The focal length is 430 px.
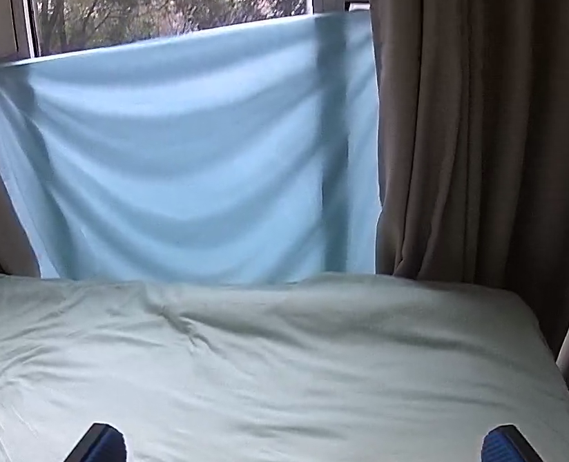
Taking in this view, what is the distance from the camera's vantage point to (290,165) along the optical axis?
3.695ft

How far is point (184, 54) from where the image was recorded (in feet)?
3.380

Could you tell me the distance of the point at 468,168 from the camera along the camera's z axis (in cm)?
85.0

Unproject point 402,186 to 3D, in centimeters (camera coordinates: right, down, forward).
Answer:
(24.4, -9.8, 86.5)

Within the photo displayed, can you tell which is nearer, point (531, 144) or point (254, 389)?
point (254, 389)

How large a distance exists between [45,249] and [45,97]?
55.8cm

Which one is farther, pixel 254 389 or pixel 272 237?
pixel 272 237

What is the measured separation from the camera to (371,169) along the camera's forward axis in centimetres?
110.2

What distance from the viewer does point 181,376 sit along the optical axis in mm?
780

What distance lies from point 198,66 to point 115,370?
76.7 centimetres

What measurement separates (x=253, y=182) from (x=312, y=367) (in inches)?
22.43

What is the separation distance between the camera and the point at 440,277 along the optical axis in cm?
95.1

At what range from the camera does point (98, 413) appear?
69.9cm

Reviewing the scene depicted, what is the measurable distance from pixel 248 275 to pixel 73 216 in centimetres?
62.4

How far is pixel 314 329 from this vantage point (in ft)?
2.749

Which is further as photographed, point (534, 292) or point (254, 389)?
point (534, 292)

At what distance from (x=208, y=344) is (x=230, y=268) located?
46.0 centimetres

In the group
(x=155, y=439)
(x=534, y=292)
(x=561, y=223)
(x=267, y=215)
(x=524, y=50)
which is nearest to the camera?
(x=155, y=439)

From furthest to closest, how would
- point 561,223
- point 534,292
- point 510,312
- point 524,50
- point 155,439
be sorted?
1. point 534,292
2. point 561,223
3. point 510,312
4. point 524,50
5. point 155,439

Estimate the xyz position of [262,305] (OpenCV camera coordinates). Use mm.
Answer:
(-48, 158, 890)

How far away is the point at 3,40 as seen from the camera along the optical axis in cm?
104.5

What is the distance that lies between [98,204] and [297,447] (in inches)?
39.15

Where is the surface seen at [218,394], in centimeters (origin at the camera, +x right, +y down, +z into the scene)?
(-12.4, 29.8, 73.2)
